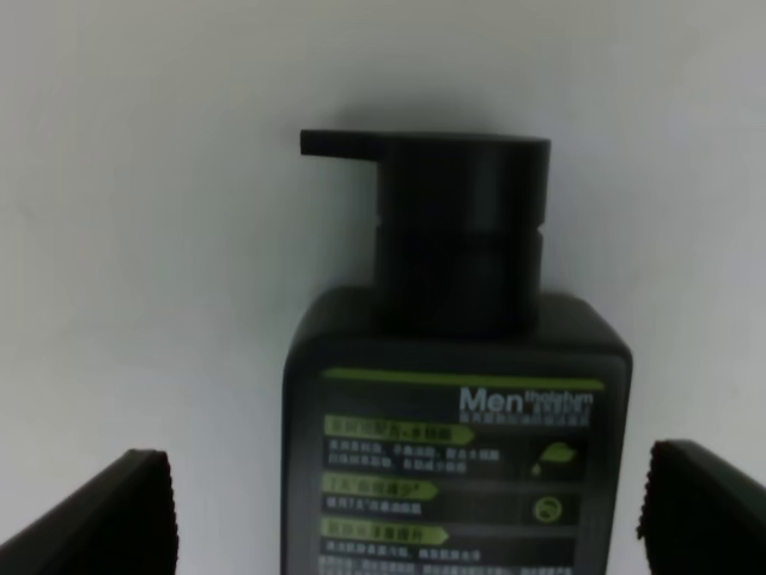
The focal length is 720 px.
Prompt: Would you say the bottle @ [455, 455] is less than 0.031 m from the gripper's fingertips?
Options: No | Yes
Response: Yes

